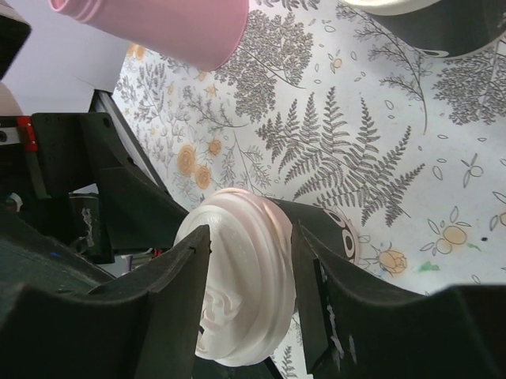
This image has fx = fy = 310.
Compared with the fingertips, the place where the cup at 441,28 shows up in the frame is higher.
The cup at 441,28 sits 13.5cm from the gripper's fingertips.
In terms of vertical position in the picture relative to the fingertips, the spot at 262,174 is further up.
